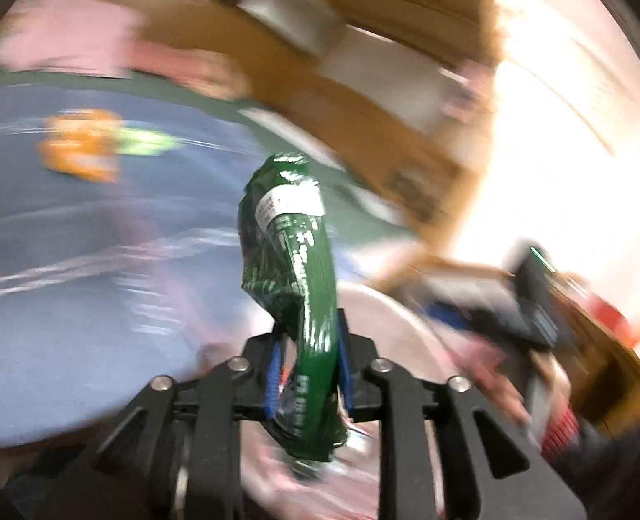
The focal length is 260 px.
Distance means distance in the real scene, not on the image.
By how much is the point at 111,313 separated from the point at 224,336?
115 millimetres

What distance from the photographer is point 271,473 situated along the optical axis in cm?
15.9

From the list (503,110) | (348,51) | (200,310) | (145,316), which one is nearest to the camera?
(145,316)

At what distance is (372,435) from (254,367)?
0.302 metres

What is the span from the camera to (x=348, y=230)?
0.711 meters

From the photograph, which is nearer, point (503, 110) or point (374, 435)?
point (374, 435)

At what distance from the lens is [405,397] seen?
63mm

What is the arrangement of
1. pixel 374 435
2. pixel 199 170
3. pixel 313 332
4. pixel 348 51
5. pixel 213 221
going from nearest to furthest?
1. pixel 313 332
2. pixel 374 435
3. pixel 213 221
4. pixel 199 170
5. pixel 348 51

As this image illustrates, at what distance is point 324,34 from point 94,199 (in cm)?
205.6

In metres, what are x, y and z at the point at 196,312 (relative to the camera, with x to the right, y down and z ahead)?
(-0.122, 0.053, 0.231)

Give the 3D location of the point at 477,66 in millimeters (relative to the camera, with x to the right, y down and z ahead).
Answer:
(985, -1163, 1007)

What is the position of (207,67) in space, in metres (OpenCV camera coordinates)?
(-0.506, -0.879, 0.848)

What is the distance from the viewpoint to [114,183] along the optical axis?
10.02 inches

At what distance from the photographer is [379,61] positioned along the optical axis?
1.362 m

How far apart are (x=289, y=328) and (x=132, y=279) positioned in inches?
7.73

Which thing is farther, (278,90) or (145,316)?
(278,90)

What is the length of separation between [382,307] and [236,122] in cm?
86.5

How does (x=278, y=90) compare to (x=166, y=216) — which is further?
(x=278, y=90)

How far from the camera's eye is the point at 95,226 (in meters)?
0.198

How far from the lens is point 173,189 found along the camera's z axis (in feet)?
1.098

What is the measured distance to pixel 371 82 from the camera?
4.643 ft

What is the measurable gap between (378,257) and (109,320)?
67.2 cm

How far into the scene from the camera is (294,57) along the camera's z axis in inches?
56.69
